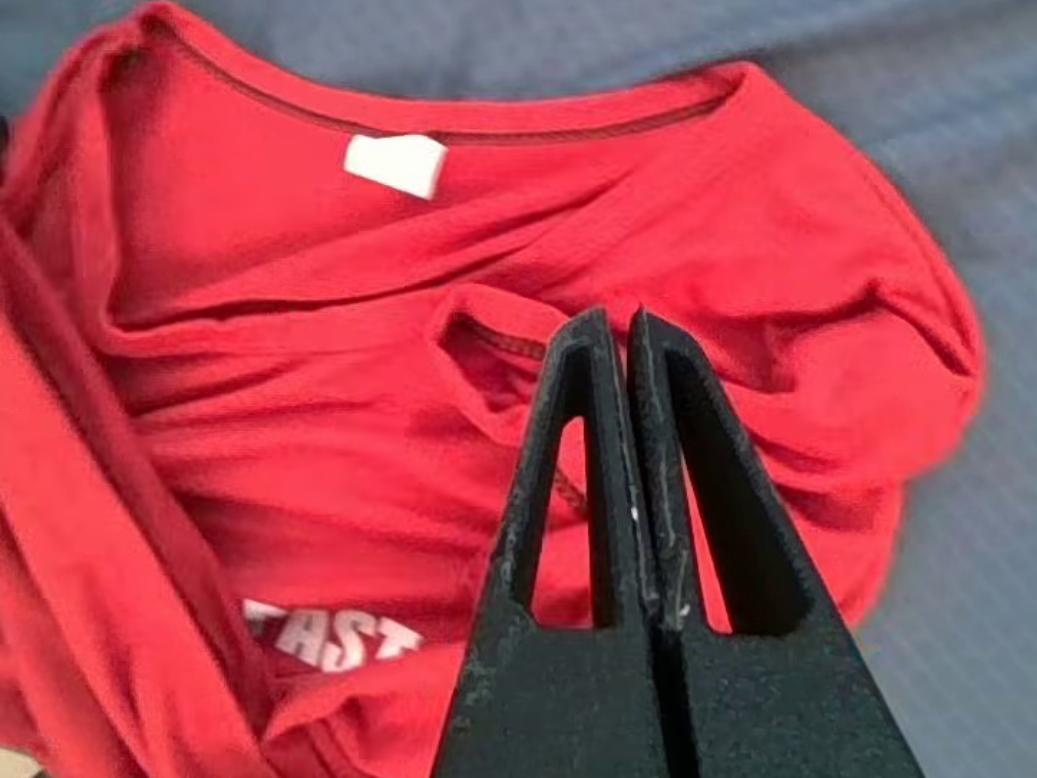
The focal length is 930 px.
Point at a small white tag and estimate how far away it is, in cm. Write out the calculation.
Position in the image: (392, 160)
Opposite edges: (350, 142), (437, 171)
Size in the image = √((437 - 350)² + (171 - 142)²) = 92 px
Actual size ≈ 2.8 cm
Depth = focal length × actual size / size in the image = 930 × 2.8 / 92 = 28.3 cm
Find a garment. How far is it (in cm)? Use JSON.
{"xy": [86, 454], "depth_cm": 26.7}
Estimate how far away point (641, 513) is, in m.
0.093
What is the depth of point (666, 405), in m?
0.106
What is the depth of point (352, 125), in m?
0.273
